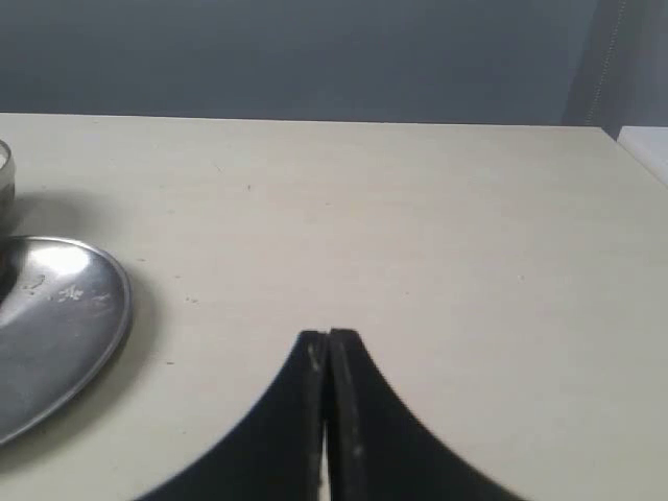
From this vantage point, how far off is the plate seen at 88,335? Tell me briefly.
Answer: In camera coordinates, the plate seen at 88,335 has a depth of 34.7 cm.
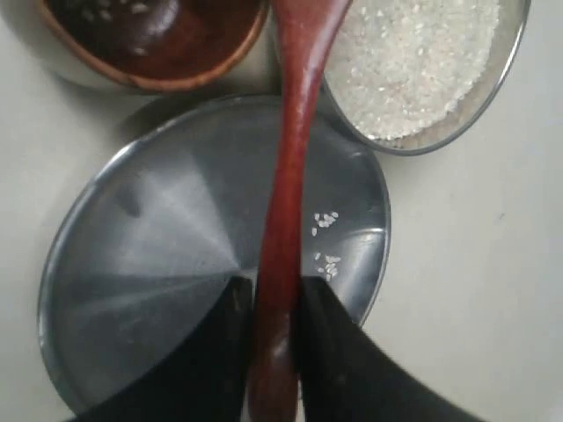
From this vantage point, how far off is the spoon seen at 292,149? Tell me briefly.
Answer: In camera coordinates, the spoon seen at 292,149 has a depth of 10.6 cm.
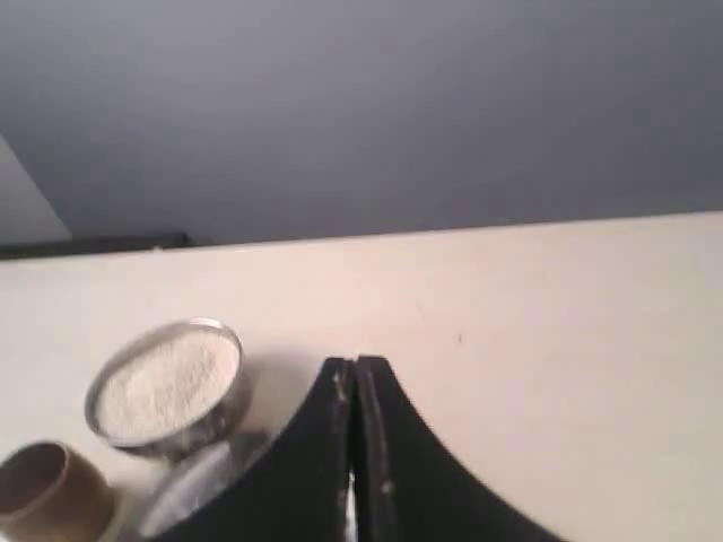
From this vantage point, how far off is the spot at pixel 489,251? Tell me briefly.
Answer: In camera coordinates, the spot at pixel 489,251 has a depth of 63.0 cm.
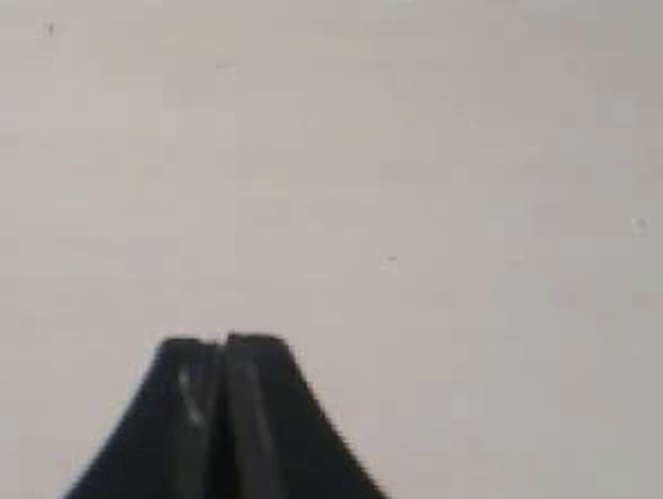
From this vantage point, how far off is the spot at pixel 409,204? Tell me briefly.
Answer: In camera coordinates, the spot at pixel 409,204 has a depth of 42.7 cm.
